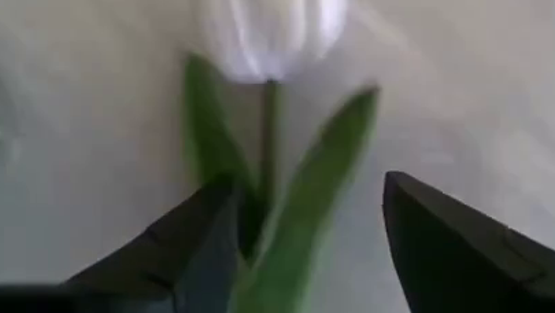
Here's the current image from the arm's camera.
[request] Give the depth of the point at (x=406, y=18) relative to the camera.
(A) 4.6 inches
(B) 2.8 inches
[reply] (A)
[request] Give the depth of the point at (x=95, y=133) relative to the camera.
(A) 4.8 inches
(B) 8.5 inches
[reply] (A)
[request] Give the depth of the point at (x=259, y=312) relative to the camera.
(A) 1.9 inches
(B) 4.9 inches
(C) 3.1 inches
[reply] (B)
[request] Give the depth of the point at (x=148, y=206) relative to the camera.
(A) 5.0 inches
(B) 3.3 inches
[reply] (A)
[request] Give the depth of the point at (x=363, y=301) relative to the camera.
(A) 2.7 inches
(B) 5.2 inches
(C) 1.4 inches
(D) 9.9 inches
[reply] (B)
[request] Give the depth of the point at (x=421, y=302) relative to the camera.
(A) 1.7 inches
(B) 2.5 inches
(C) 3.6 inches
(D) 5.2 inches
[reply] (C)
